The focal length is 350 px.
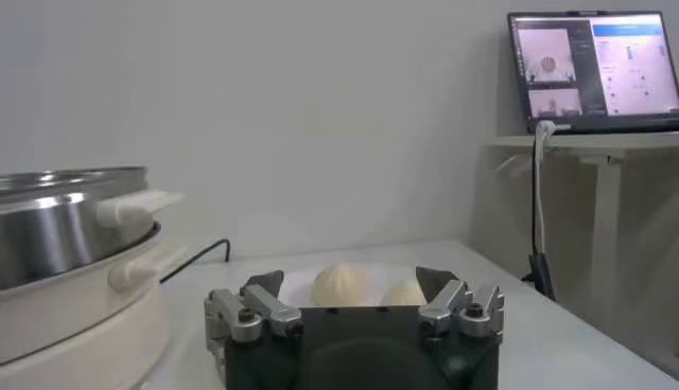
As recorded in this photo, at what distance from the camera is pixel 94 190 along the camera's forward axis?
30.8cm

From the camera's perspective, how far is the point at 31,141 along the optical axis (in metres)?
0.626

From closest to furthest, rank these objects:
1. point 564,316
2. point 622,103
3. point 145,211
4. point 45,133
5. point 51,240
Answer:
point 51,240, point 145,211, point 564,316, point 45,133, point 622,103

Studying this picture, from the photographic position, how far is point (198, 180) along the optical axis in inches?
26.76

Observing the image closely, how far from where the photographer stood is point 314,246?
738 millimetres

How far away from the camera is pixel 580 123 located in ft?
2.184

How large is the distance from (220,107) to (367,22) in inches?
12.70

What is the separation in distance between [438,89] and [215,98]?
1.429ft

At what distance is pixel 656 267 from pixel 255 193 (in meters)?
0.770

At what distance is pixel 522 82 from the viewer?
2.179ft

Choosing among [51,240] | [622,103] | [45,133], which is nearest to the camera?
[51,240]

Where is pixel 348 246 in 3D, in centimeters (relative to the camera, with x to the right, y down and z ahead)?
(1.3, 9.6, 74.7)

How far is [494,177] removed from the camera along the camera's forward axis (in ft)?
2.479

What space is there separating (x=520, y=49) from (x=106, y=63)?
0.769 m

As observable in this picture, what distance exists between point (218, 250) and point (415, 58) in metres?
0.552

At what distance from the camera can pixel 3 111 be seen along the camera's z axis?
61.0cm

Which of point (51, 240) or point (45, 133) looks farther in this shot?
point (45, 133)

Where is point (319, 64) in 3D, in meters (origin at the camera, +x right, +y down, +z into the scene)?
(-0.043, -0.262, 0.664)

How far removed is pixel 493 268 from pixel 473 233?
18.4cm

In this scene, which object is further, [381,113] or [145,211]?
[381,113]

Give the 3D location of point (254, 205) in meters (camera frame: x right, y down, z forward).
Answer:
(-0.177, 0.007, 0.703)

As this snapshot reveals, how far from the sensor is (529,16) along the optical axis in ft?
2.237

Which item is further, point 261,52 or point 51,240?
point 261,52
